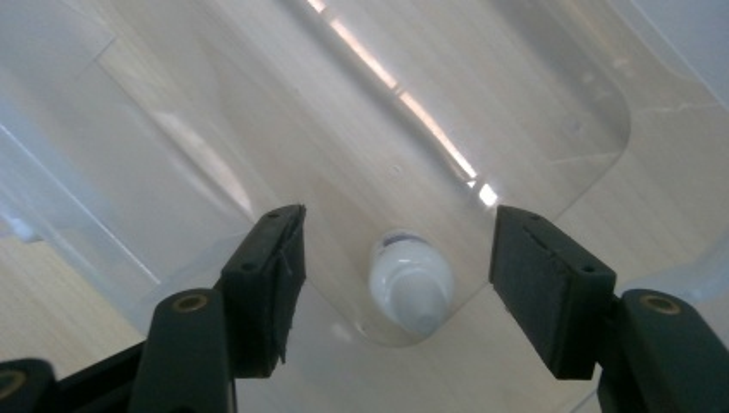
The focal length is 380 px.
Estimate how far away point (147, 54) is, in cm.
17.9
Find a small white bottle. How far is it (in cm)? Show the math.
Pixel: (411, 276)
Edges: (382, 310), (439, 253)
Size in the image = sqrt((439 - 382)^2 + (310 - 253)^2) = 81 px
Actual size ≈ 2.9 cm
Depth = focal length * actual size / size in the image = 380 * 2.9 / 81 = 13.6 cm
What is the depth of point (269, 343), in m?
0.07
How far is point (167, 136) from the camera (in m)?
0.18
